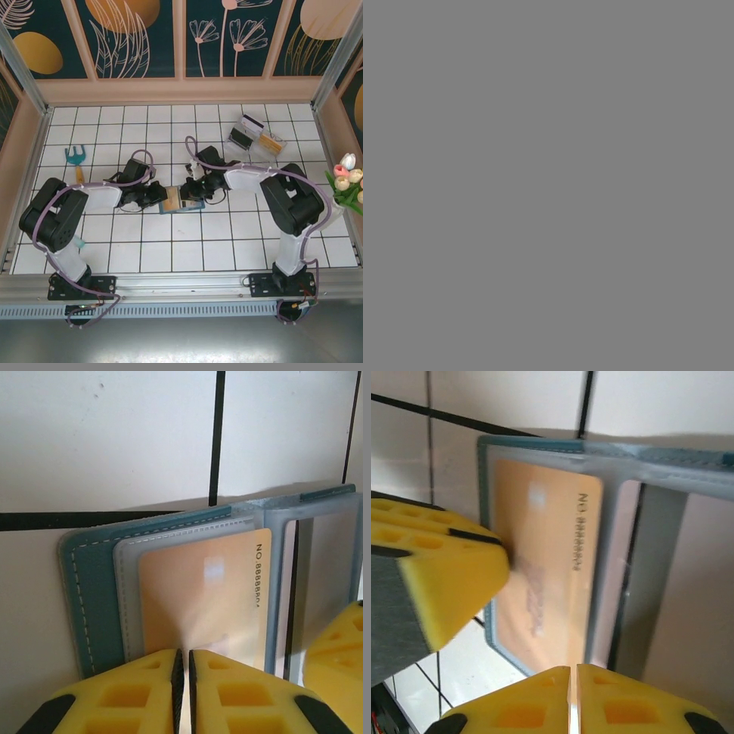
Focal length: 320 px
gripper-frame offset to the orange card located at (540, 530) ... 12 mm to the left; 32 mm up; 42 mm forward
